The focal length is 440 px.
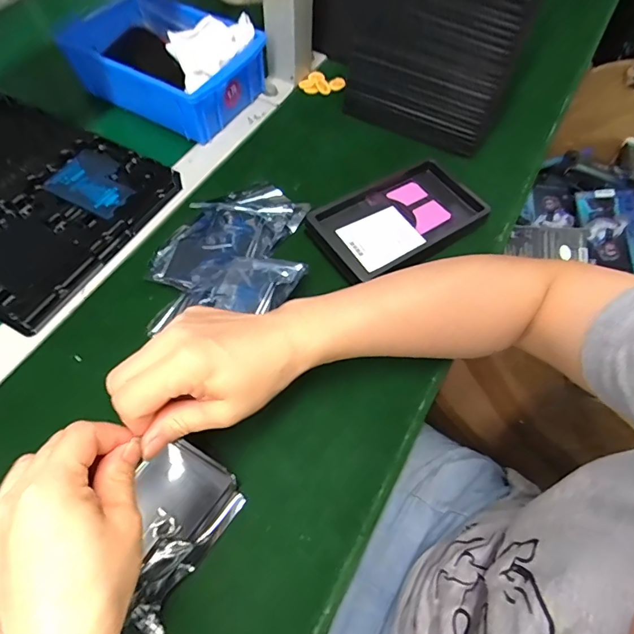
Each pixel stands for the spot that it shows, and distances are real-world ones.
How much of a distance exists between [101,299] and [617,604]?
1.357 ft

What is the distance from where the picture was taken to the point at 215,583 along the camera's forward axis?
285 millimetres

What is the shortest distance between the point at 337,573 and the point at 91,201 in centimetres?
40.2

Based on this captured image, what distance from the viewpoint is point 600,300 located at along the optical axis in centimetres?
30.9

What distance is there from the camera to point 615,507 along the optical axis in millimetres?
249

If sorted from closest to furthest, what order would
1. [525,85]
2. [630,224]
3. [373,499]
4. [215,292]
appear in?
[373,499] → [215,292] → [525,85] → [630,224]

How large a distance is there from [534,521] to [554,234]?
1.833 ft

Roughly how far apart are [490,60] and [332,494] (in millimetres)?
394

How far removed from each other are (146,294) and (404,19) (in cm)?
37.2

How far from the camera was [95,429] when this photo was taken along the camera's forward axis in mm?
246

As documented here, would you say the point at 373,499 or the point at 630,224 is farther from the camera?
the point at 630,224

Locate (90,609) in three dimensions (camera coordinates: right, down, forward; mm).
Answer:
(-101, 130, 197)

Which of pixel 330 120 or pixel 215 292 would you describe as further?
pixel 330 120

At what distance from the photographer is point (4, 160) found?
46.7 centimetres

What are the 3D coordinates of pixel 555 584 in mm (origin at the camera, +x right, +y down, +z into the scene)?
(131, 147, 243)

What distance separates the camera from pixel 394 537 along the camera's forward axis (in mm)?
524

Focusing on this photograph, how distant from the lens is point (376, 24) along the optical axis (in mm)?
482

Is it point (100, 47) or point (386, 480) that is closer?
point (386, 480)

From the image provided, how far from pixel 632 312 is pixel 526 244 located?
0.493 metres

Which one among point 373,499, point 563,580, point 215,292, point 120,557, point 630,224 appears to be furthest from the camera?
point 630,224

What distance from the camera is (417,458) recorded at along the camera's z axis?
0.577 metres

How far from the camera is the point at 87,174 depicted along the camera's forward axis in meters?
0.465

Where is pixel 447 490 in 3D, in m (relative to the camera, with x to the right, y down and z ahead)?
(0.159, 0.210, 0.536)
